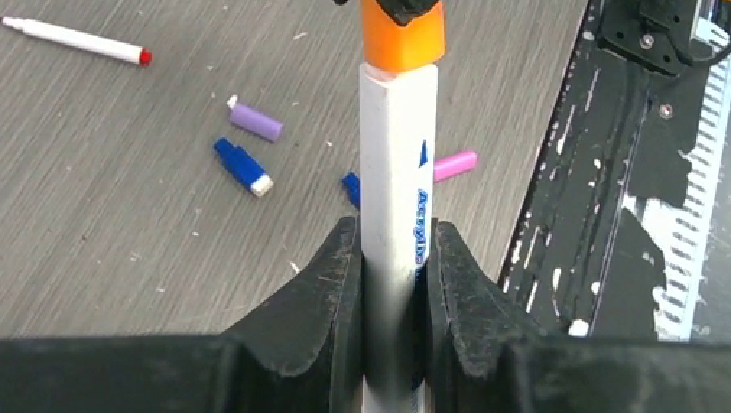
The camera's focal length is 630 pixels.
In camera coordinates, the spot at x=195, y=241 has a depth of 35.3cm.
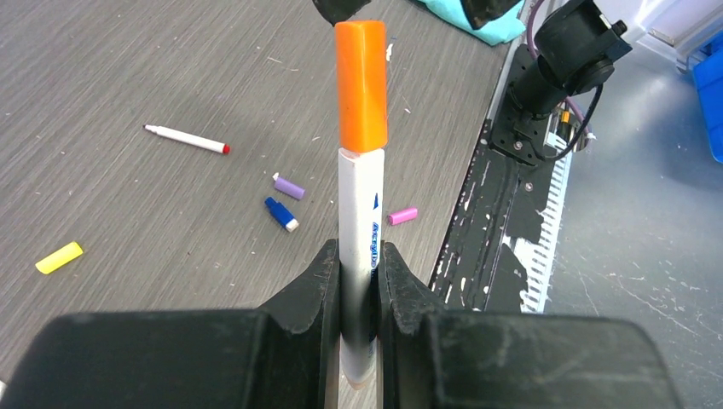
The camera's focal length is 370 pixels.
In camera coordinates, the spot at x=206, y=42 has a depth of 42.2cm.
